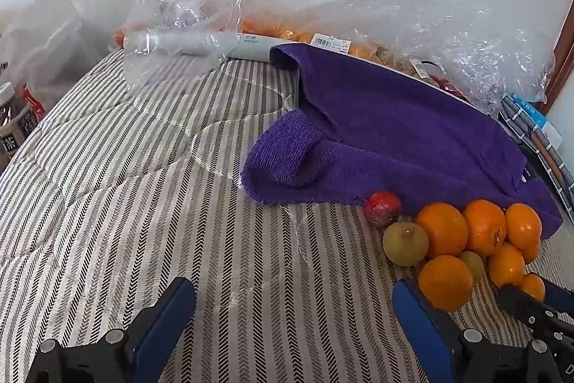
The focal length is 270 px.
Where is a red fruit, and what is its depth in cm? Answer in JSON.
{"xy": [382, 208], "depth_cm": 15.7}
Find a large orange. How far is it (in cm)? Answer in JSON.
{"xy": [485, 220], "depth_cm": 15.1}
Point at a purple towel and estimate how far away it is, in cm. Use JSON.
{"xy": [367, 129], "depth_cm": 23.7}
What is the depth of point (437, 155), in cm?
24.3
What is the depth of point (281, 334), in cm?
11.4
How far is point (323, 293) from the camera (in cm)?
13.2
